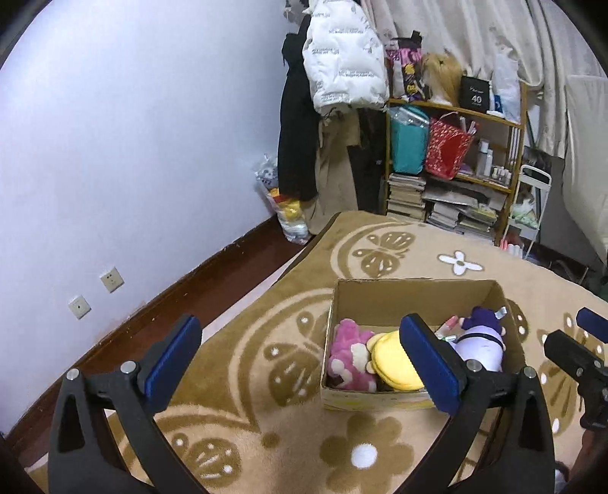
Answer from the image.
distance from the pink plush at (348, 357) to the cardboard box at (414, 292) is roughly 0.121 m
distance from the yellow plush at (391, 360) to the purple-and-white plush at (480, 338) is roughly 0.107 m
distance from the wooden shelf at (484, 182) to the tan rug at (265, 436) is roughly 1.221 m
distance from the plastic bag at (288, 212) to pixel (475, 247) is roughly 0.925 m
